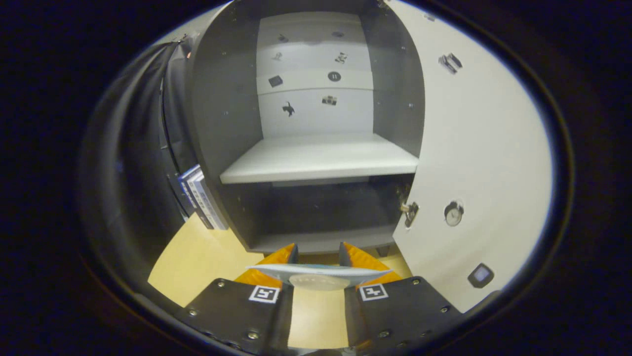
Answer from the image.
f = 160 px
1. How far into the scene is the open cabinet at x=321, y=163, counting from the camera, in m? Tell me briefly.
About 0.254 m.
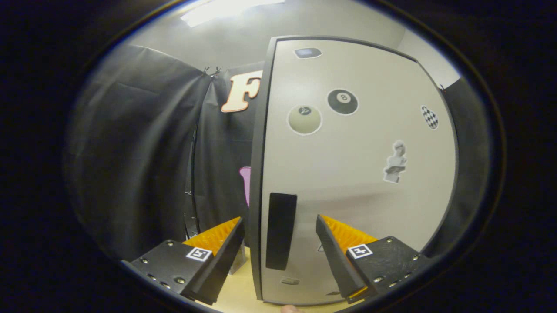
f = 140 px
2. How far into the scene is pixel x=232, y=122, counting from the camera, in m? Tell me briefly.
About 0.685 m.
